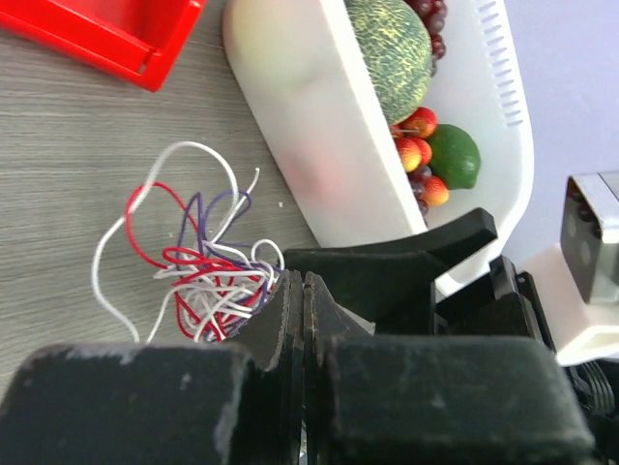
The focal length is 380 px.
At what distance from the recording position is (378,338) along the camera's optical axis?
35 millimetres

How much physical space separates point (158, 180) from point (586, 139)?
69.2 centimetres

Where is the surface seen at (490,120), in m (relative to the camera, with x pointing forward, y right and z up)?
(0.444, 0.213, 0.134)

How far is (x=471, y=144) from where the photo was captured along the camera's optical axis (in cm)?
44.1

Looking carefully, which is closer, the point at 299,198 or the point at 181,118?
the point at 181,118

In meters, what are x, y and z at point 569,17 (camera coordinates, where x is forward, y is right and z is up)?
(0.635, 0.438, 0.366)

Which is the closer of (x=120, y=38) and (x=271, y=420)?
(x=271, y=420)

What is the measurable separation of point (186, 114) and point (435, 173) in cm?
28.8

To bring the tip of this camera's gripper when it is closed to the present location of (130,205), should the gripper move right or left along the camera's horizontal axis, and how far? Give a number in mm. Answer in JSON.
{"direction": "left", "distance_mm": 125}

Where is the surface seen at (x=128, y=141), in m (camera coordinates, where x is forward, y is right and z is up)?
(0.272, -0.132, 0.067)

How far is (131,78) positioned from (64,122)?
0.169ft

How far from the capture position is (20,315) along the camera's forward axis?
226 millimetres

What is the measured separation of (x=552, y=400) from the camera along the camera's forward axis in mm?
31

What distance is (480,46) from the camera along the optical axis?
411mm

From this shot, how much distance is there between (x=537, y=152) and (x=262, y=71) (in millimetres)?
605

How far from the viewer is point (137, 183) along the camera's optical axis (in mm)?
276

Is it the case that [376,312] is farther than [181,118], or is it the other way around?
[181,118]

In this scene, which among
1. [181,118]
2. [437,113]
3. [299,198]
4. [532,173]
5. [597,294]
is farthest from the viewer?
[437,113]

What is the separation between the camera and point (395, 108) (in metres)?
0.34

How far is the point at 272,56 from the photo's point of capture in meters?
0.28

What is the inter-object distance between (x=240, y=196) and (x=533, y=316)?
0.24 m

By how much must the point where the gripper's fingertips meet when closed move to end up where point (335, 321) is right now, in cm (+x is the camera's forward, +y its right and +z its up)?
(-5.6, 0.9, -0.3)

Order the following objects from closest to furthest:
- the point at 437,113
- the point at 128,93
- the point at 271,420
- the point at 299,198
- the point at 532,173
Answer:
the point at 271,420
the point at 128,93
the point at 299,198
the point at 532,173
the point at 437,113

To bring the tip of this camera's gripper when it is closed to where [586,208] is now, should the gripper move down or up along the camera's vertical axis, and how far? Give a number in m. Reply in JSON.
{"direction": "up", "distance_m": 0.028}

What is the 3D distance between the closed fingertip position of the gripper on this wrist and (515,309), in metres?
0.09

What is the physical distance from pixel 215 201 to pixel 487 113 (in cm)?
33.5

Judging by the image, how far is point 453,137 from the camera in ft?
1.44
